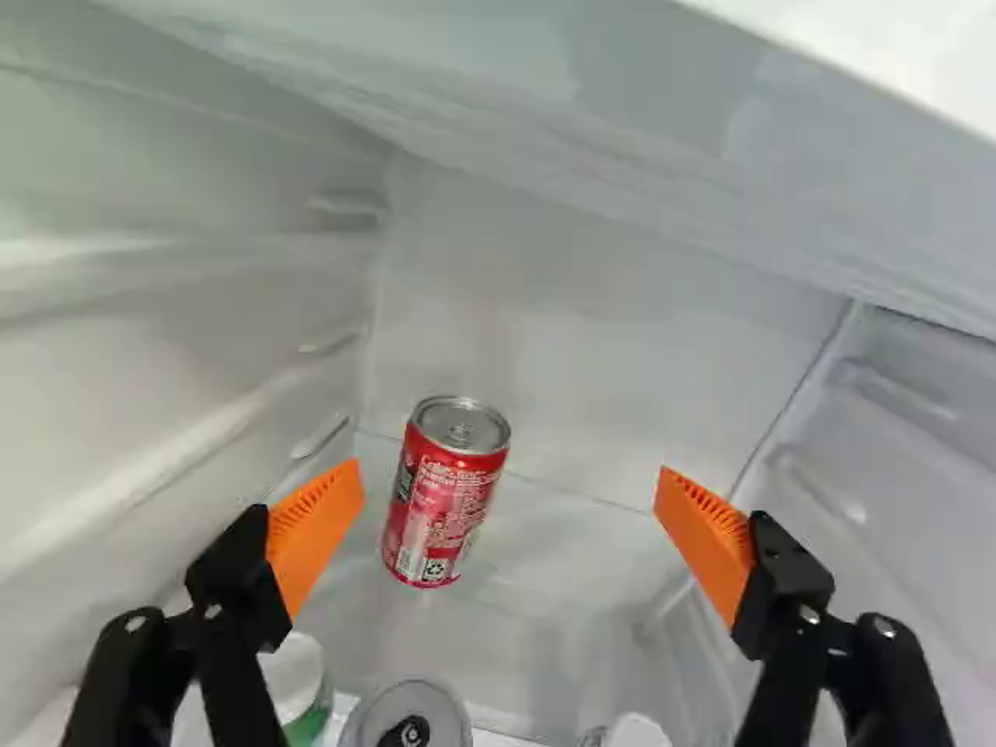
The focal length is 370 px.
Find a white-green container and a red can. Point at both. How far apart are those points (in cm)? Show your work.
White-green container: at (298, 682), depth ≈ 19.2 cm
Red can: at (445, 494), depth ≈ 19.0 cm
Gap in the image plane ≈ 12.7 cm
Depth gap = 19.2 - 19.0 = 0.2 cm
Total distance = √(gap in the image plane² + depth gap²) = √(12.7² + 0.2²) = 12.7 cm
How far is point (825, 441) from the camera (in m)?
0.294
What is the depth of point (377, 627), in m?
0.350
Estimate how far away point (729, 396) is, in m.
0.321
